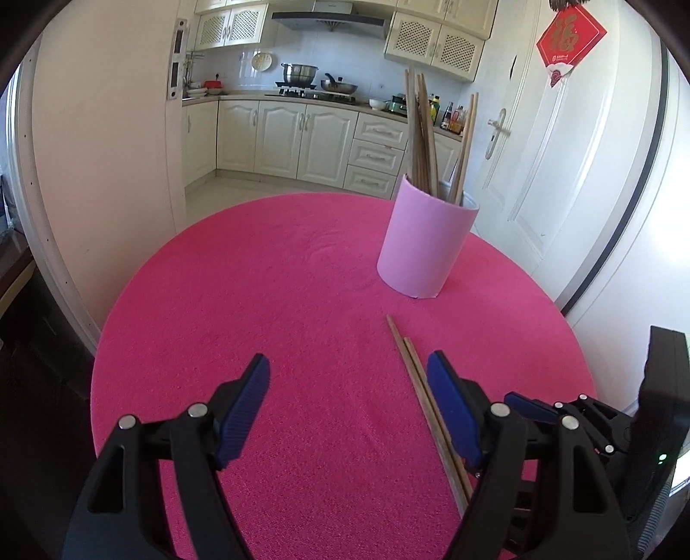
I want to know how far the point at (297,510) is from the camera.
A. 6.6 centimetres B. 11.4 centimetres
B.
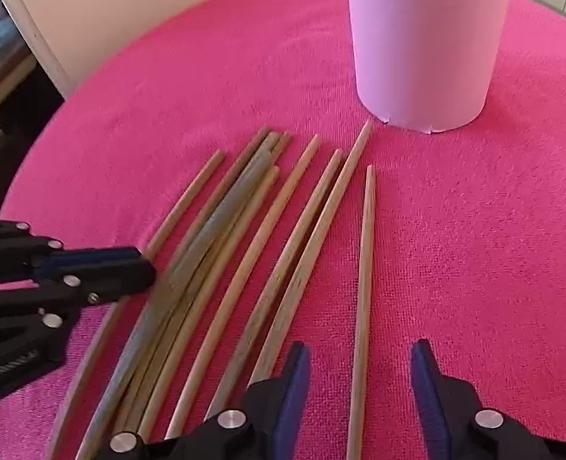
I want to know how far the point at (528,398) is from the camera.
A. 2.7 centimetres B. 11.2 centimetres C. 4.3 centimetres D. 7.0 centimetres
B.
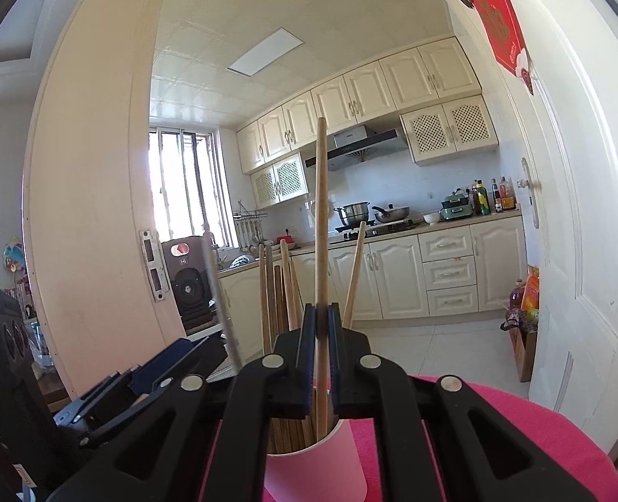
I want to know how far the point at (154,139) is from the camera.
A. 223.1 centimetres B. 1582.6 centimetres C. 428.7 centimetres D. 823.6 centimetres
A.
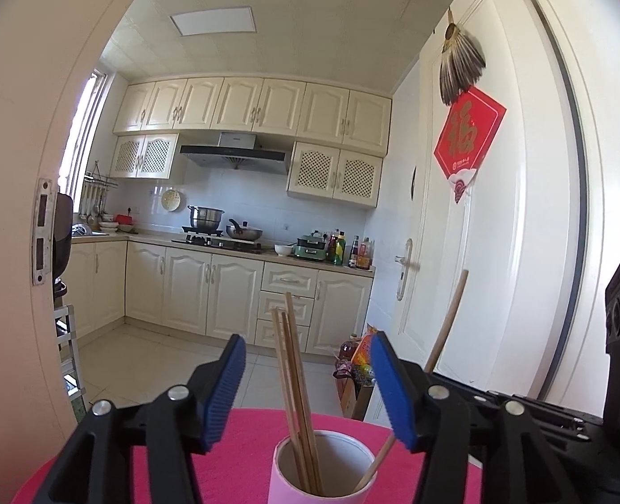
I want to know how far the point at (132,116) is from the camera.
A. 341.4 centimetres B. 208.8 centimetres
B.
